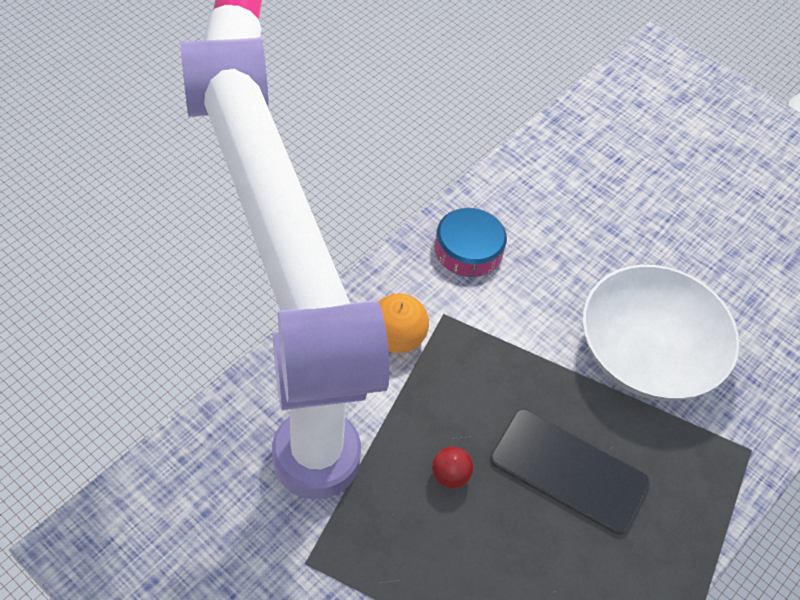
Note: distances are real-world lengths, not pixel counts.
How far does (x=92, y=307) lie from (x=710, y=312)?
1190 mm

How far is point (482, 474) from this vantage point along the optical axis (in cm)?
109.9

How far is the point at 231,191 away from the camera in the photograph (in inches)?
83.29

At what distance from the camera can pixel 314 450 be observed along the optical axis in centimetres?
101.4

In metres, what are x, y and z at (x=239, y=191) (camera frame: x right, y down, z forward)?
(-0.137, -0.092, 0.883)

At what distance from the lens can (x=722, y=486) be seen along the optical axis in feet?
3.653

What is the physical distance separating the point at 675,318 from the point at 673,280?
1.80 inches

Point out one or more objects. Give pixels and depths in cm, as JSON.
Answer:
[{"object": "can", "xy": [470, 242], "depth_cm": 122.9}, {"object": "bowl", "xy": [660, 332], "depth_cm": 121.6}]

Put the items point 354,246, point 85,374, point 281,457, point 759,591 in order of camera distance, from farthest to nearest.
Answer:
point 354,246
point 85,374
point 759,591
point 281,457

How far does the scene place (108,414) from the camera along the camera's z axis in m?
1.815

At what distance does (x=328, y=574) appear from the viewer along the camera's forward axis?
1.026m

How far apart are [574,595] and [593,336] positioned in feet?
0.975

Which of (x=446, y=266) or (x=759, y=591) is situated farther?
(x=759, y=591)

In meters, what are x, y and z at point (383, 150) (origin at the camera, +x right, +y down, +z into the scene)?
(-0.035, -0.319, 2.211)

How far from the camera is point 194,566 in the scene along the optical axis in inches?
40.21

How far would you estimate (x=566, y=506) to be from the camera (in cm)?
108.4

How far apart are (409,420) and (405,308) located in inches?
4.81

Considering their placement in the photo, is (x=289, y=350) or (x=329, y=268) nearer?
(x=289, y=350)
